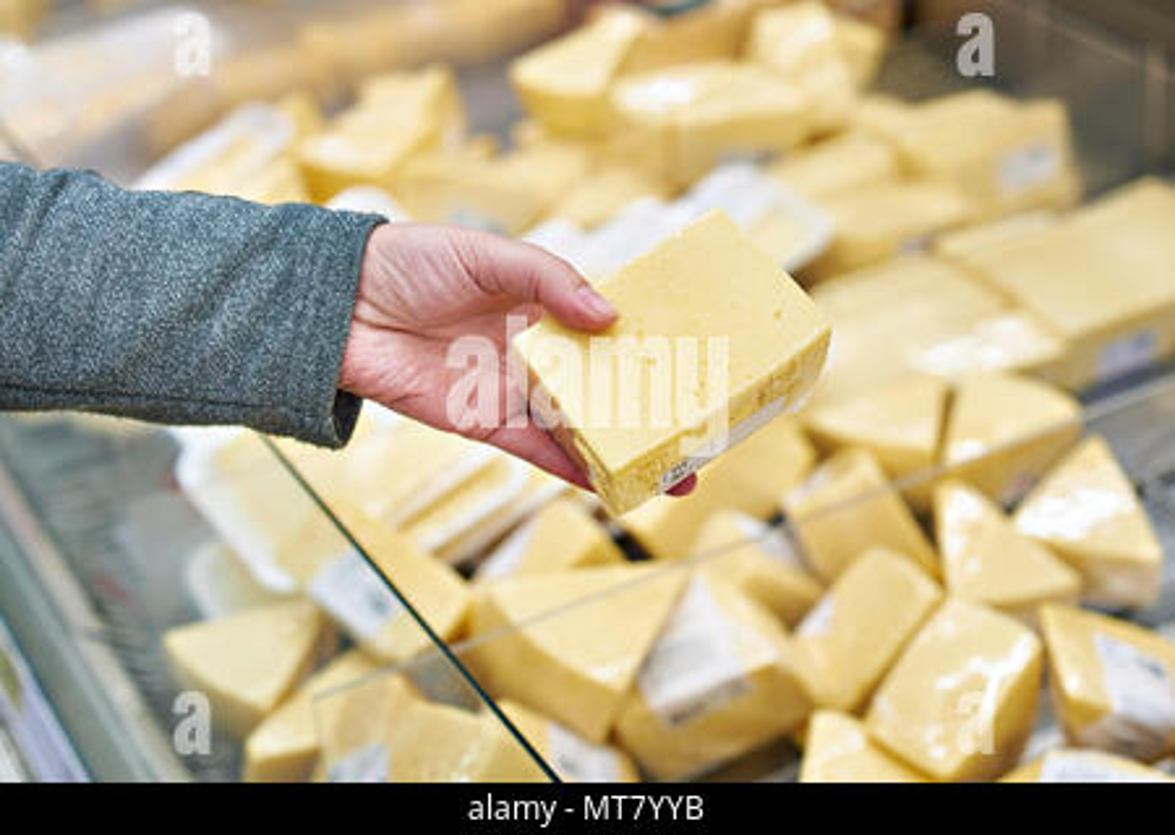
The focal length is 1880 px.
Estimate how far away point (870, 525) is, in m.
1.07
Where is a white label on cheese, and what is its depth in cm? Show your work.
Pixel: (693, 661)
Endpoints: (677, 724), (708, 588)
Span in the image = √((708 - 677)² + (724 - 588)²) = 139 px
Real span ≈ 7.4 cm
Depth = focal length × real span / span in the image = 1880 × 7.4 / 139 = 100.1 cm
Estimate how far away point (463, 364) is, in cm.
97.1
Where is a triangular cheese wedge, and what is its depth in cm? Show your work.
Pixel: (570, 640)
Endpoints: (476, 671), (680, 593)
Span in the image = √((680 - 476)² + (671 - 593)²) = 218 px
Real span ≈ 11.6 cm
Depth = focal length × real span / span in the image = 1880 × 11.6 / 218 = 100.0 cm
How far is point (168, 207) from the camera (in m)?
0.90
